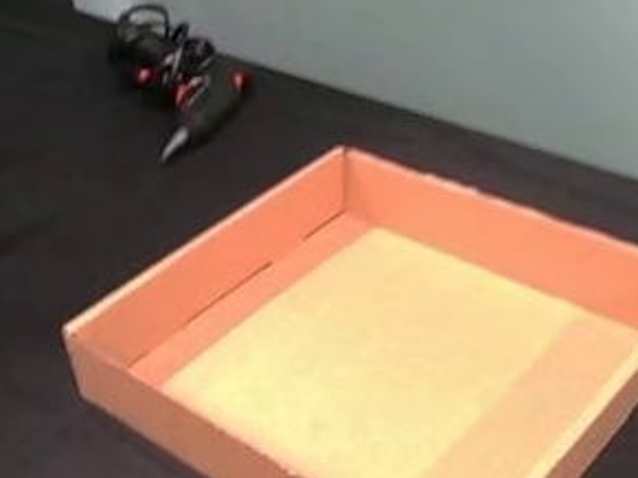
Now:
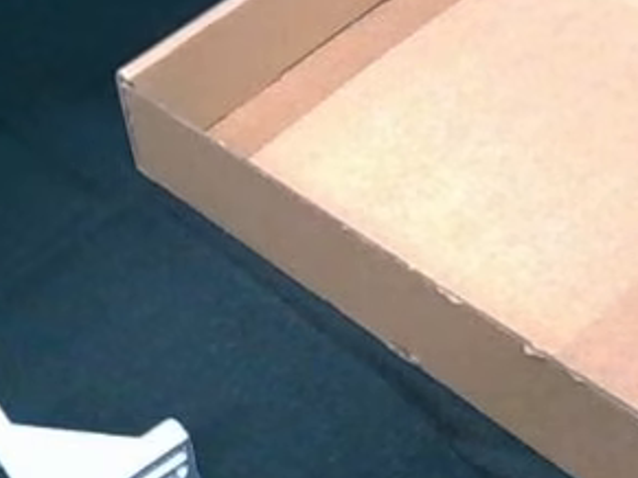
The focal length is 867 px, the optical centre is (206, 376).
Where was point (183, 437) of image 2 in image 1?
out of view
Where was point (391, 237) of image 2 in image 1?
[265, 436]
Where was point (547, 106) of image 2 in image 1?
[380, 337]
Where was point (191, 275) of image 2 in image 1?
[118, 469]
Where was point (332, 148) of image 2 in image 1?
[224, 373]
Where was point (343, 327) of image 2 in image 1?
out of view
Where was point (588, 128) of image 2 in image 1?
[409, 352]
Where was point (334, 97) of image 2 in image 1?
[226, 337]
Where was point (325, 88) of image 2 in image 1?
[220, 331]
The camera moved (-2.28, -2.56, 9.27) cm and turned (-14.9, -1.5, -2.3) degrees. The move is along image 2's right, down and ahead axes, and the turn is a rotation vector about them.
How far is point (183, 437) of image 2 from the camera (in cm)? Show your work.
Match in image 1: out of view, so can't triangulate
Estimated depth ≈ 20.2 cm
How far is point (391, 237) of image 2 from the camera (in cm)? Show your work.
Match in image 1: (265, 436)
Lens distortion: small
With the camera's turn undone = (265, 436) rotated by (14.9, 1.5, 2.3) degrees = (291, 211)
Disparity in x = 291 - 391 = -100 px
Pixels from centre = 291 - 206 = 85 px
Depth = (focal length × move right - pixels from centre × move ahead) / disparity = (867 × (-2.28) - 85 × 9.27) / (-100) = (-1976.76 - 787.95) / (-100) = -2764.71 / (-100) = 27.6 cm
